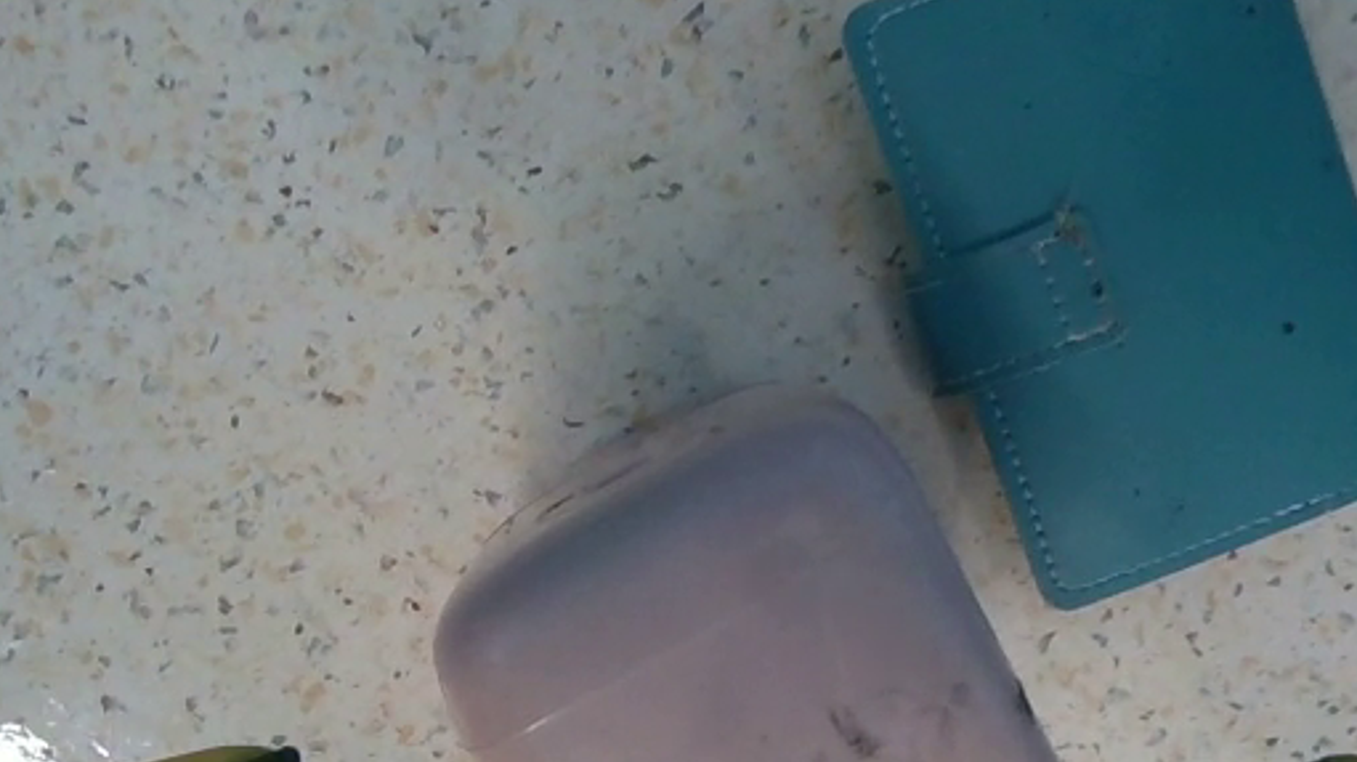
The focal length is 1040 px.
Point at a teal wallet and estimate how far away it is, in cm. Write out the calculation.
Position in the image: (1137, 229)
Edges: (906, 321), (1350, 173)
Size in pixels = sqrt((1350 - 906)^2 + (321 - 173)^2) = 468 px
Actual size: about 7.8 cm
Distance from the camera = focal length * actual size / size in pixels = 1040 * 7.8 / 468 = 17.3 cm
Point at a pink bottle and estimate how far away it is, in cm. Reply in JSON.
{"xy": [763, 720], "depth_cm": 9.9}
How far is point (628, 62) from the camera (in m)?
0.172
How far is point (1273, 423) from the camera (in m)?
0.170
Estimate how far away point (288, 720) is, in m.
0.170
